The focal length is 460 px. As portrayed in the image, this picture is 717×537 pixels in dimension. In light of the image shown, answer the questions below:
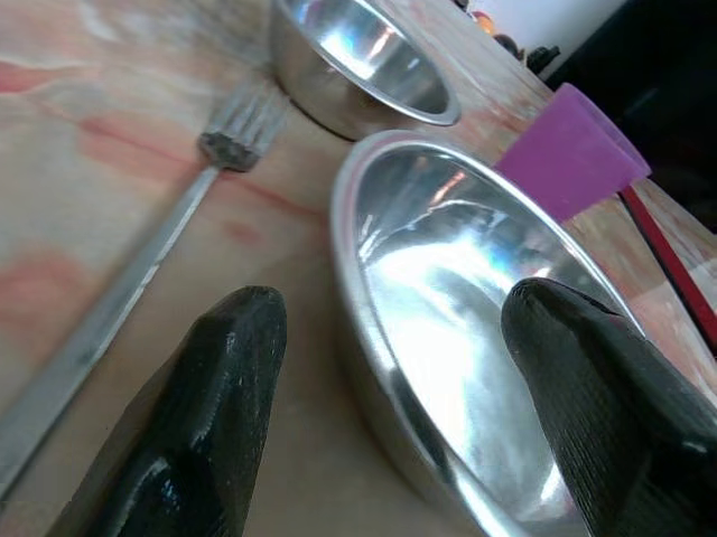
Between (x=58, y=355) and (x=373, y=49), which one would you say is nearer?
(x=58, y=355)

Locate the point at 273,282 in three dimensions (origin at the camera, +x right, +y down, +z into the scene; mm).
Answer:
(-30, 3, 147)

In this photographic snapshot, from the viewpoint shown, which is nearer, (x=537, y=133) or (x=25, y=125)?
(x=25, y=125)

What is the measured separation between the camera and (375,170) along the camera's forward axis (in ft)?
0.50

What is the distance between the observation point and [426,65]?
26.1 cm

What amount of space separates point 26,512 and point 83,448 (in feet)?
0.04

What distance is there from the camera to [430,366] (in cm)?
16.8

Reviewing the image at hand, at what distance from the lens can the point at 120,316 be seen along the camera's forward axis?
11.2 centimetres

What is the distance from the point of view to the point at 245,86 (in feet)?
0.67

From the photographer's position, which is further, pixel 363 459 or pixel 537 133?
pixel 537 133

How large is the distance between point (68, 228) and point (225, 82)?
110 millimetres

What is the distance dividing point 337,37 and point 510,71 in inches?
19.26

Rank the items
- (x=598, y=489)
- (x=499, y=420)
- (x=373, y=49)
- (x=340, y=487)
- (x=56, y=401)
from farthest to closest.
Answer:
1. (x=373, y=49)
2. (x=499, y=420)
3. (x=340, y=487)
4. (x=56, y=401)
5. (x=598, y=489)

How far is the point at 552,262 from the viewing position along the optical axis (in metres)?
0.21

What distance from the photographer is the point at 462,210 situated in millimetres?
201

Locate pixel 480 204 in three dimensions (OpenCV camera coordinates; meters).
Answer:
(0.052, -0.032, 0.203)

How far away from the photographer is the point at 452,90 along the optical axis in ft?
0.84

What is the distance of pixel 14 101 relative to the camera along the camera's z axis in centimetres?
13.3

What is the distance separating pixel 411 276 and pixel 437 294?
1.5 cm

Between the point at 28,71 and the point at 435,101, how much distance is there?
0.613ft

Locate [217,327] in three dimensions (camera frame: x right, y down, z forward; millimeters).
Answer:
(-25, 9, 76)

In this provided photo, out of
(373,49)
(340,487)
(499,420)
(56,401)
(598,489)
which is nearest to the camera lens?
(598,489)

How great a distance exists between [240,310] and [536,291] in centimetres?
5.9
